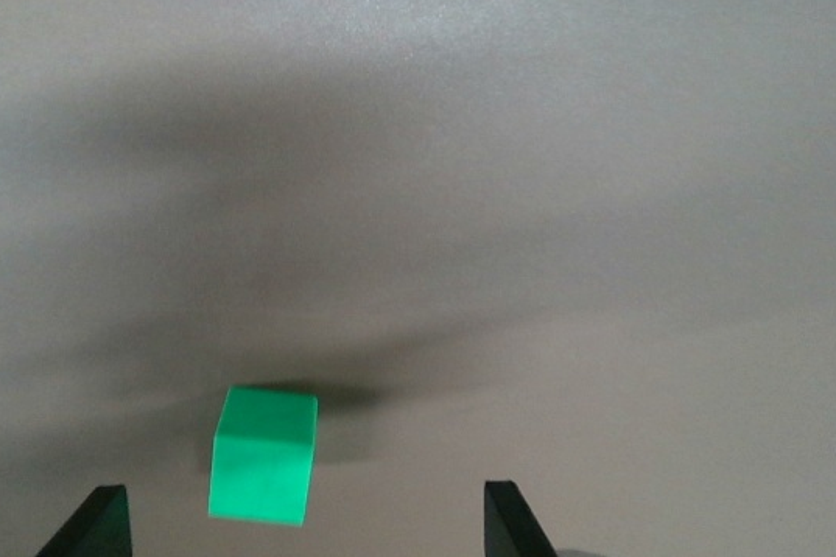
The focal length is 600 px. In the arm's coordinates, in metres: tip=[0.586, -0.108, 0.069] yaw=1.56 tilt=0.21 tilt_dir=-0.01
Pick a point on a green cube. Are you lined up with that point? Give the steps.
Green cube: at (266, 434)
Spot straight below the gripper: (318, 354)
Offset right in the image ≈ -0.019 m
Offset up in the image ≈ -0.020 m
Image right, in the arm's axes = (cos(yaw), sin(yaw)) = (cos(1.56), sin(1.56)) = (0.011, 1.000)
Image up, in the arm's axes = (-sin(yaw), cos(yaw)) = (-1.000, 0.011)
Move = offset right × image right + offset up × image up = -0.019 × (0.011, 1.000) + (-0.020) × (-1.000, 0.011) = (0.020, -0.019) m
Goal = tip + move = (0.586, -0.108) + (0.020, -0.019) = (0.606, -0.127) m
Length of the move = √(0.020² + (-0.019)²) = 0.028 m
Lined up (within 0.02 m)? 0.028 ≥ 0.02, so no
